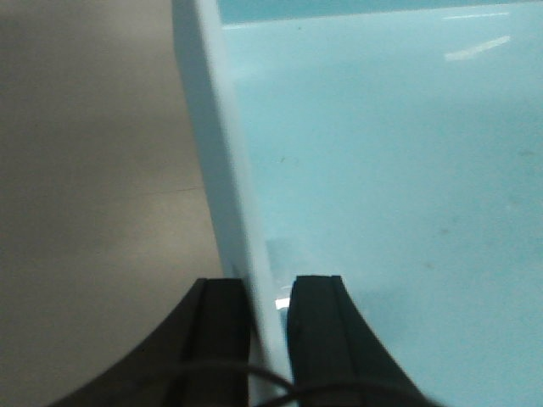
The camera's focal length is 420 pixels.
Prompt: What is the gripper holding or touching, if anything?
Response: The raised edge of a pale blue bin-like object

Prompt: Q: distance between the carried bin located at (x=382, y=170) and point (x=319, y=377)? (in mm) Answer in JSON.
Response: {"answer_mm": 138}

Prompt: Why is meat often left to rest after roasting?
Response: So it keeps more of its juices when cut

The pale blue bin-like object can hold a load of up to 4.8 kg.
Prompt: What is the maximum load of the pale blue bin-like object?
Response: 4.8 kg

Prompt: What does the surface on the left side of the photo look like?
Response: It is a plain, blurry greyish-brown surface that could be a floor or a tabletop.

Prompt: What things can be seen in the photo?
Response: A pale blue object that looks like a bin or tray with a raised wall, two dark gripper fingers, a dark cable-like curve and a plain greyish-brown surface.

